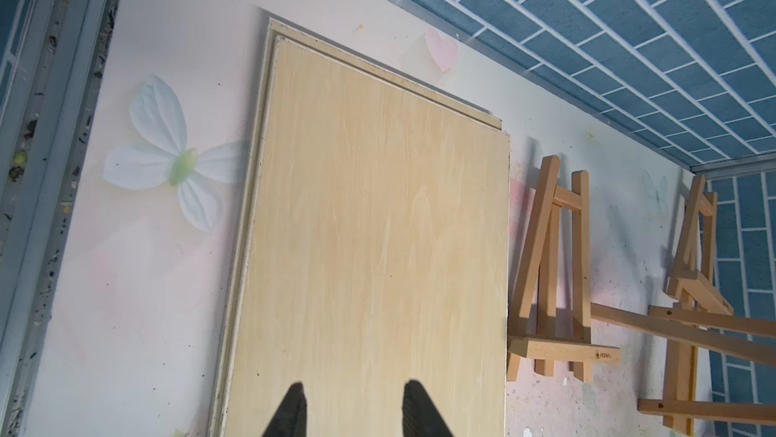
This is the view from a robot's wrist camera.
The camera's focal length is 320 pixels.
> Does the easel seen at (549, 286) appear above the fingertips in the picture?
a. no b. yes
b
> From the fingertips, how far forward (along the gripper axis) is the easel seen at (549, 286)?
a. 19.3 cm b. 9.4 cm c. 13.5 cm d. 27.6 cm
d
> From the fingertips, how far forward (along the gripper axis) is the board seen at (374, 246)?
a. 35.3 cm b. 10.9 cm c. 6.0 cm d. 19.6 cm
d
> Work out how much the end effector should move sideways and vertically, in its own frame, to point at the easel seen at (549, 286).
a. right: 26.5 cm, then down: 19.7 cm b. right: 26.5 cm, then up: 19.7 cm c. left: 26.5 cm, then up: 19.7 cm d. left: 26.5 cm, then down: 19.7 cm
a
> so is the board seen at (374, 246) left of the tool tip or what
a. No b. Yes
a
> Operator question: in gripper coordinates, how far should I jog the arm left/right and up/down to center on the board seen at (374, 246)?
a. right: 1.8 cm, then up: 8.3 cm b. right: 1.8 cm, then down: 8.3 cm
b
